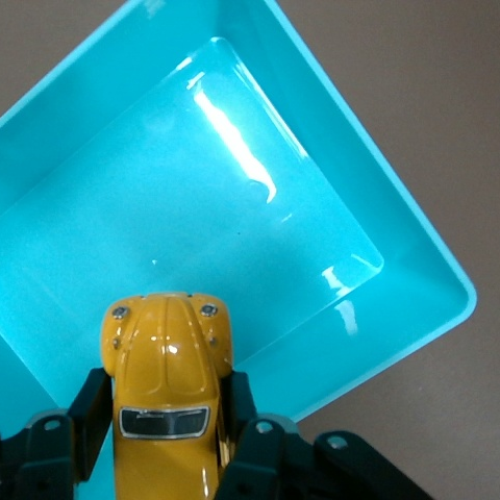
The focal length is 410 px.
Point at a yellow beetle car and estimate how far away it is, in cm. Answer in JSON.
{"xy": [166, 343], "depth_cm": 13.6}
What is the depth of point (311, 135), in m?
0.275
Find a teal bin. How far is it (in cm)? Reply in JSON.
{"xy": [189, 155], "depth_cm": 31.6}
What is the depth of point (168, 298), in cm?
15.0
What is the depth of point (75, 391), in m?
0.359
